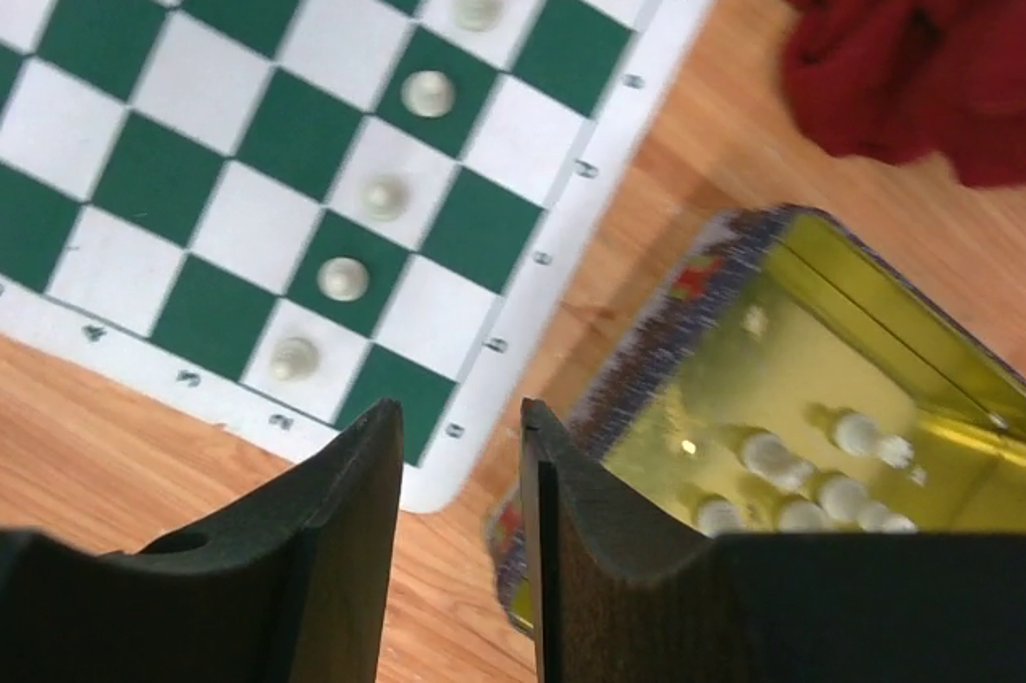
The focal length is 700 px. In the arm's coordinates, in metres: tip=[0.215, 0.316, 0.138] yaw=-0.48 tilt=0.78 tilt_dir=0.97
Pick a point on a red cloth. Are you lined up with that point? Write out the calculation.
Red cloth: at (986, 52)
Spot straight below the gripper: (438, 348)
Gap right in the image ≈ 0.123 m
Gap up in the image ≈ 0.082 m
Image right, in the arm's axes = (cos(yaw), sin(yaw)) = (cos(-0.48), sin(-0.48)) = (0.887, -0.462)
Image up, in the arm's axes = (-sin(yaw), cos(yaw)) = (0.462, 0.887)
Move = gap right · image right + gap up · image up = 0.123 · (0.887, -0.462) + 0.082 · (0.462, 0.887) = (0.147, 0.016) m
New position = tip + move = (0.215, 0.316) + (0.147, 0.016) = (0.362, 0.332) m
Length of the move = √(0.147² + 0.016²) = 0.148 m
Lined up (within 0.02 m)? 0.148 ≥ 0.02, so no
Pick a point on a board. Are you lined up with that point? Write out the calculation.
Board: at (115, 120)
Spot straight below the gripper: (438, 348)
Gap right in the image ≈ -0.113 m
Gap up in the image ≈ 0.082 m
Image right, in the arm's axes = (cos(yaw), sin(yaw)) = (cos(-0.48), sin(-0.48)) = (0.887, -0.462)
Image up, in the arm's axes = (-sin(yaw), cos(yaw)) = (0.462, 0.887)
Move = gap right · image right + gap up · image up = -0.113 · (0.887, -0.462) + 0.082 · (0.462, 0.887) = (-0.062, 0.125) m
New position = tip + move = (0.215, 0.316) + (-0.062, 0.125) = (0.153, 0.441) m
Length of the move = √((-0.062)² + 0.125²) = 0.140 m
Lined up (within 0.02 m)? 0.140 ≥ 0.02, so no
